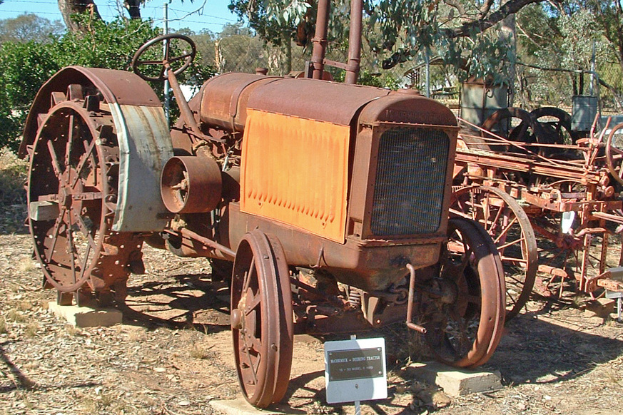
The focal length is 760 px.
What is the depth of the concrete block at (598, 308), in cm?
687.1
